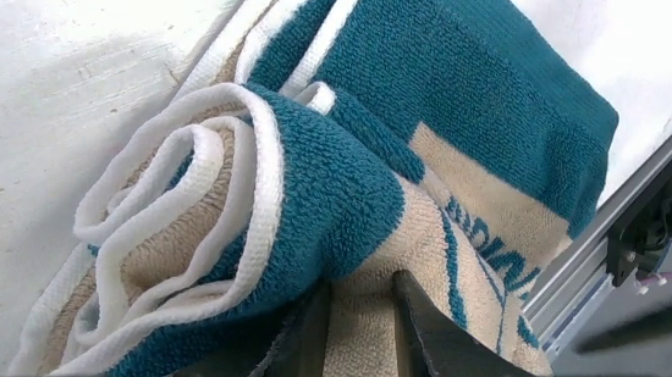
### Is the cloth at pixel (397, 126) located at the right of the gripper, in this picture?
yes

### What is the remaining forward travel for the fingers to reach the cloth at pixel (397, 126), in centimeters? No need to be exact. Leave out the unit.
4

